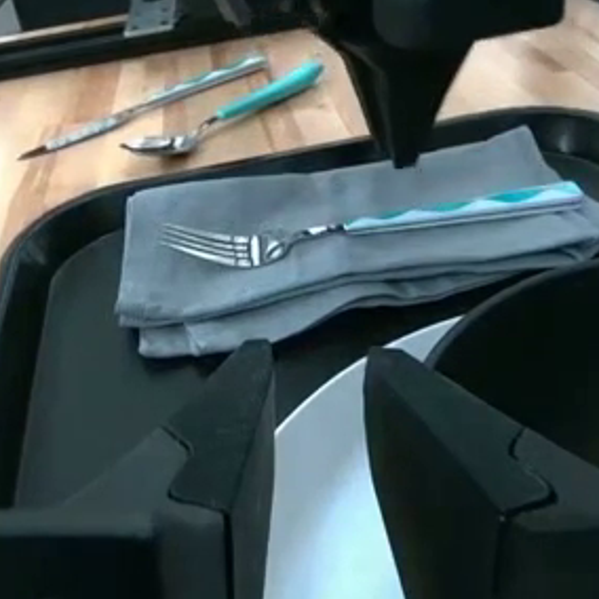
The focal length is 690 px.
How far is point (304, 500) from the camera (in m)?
0.217
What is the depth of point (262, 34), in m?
0.699
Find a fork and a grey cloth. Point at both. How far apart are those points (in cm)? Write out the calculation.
Fork: pixel (368, 228), depth ~ 33.8 cm
Grey cloth: pixel (207, 277), depth ~ 32.6 cm
Difference across the image ~ 8.2 cm
Depth difference = 33.8 - 32.6 = 1.2 cm
Straight-line distance = sqrt(difference across the image**2 + depth difference**2) = sqrt(8.2**2 + 1.2**2) = 8.3 cm
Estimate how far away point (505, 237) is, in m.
0.318
